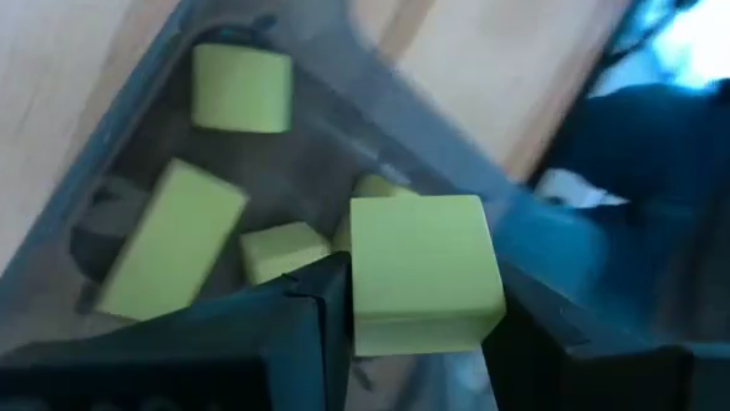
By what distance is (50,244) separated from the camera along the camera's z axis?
0.157 m

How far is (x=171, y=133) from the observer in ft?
0.547

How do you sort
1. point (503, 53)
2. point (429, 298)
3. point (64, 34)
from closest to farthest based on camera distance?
point (429, 298), point (64, 34), point (503, 53)

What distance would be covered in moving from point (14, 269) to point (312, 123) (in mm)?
129

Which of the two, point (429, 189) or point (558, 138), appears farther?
point (558, 138)

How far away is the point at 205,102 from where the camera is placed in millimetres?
155

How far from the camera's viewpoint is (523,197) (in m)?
0.288

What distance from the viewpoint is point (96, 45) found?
147 millimetres

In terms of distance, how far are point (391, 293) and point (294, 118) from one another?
127 mm

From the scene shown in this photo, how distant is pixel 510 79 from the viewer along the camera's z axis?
25.1cm

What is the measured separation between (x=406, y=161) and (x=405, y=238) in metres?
0.141

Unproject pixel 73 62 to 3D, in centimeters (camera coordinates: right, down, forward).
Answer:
(-10.3, -5.1, 14.5)

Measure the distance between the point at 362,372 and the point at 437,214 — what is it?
0.178 metres

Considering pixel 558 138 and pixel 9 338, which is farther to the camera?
pixel 558 138

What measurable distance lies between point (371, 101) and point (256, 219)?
82 millimetres

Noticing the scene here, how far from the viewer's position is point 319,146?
20.0 cm

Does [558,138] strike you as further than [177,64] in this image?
Yes

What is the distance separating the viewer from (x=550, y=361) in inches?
2.50

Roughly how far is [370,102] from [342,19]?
4.1cm

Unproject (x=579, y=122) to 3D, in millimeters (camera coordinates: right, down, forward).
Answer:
(159, -61, 295)

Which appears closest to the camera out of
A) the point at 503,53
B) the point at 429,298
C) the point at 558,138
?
the point at 429,298

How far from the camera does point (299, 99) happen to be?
7.42 inches

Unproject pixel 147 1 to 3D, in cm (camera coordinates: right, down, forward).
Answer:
(-8.0, -7.5, 15.0)
